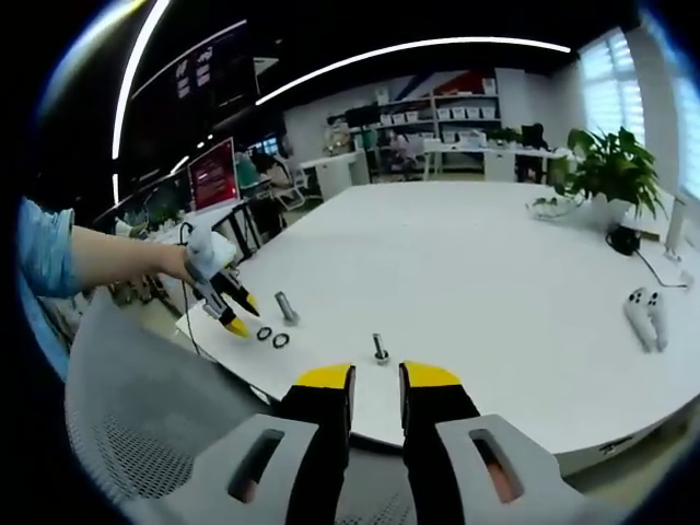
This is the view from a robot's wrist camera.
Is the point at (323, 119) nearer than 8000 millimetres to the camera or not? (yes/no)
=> yes
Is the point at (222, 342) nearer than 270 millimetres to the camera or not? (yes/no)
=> no
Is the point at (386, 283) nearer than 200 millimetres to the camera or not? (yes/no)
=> no
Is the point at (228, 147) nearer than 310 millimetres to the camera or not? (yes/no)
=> no
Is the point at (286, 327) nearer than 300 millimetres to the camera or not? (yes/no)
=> no
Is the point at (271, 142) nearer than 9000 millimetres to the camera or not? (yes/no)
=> yes
